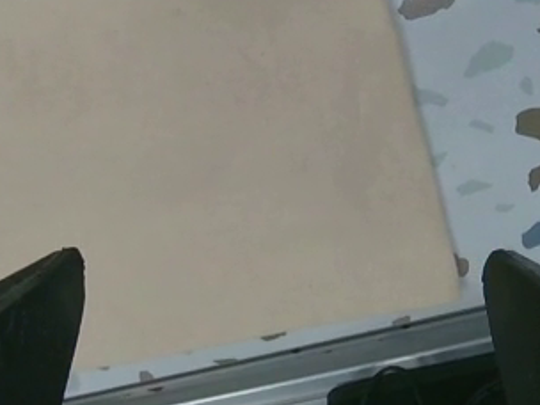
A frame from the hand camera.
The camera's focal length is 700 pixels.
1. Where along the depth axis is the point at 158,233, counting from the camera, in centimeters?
33.6 centimeters.
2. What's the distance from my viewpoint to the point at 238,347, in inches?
14.6 inches.
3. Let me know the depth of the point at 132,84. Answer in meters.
0.295 meters.
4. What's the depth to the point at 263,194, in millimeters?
320 millimeters.
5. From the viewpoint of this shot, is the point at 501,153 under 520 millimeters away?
Yes.
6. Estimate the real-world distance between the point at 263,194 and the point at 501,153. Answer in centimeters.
10.7 centimeters.
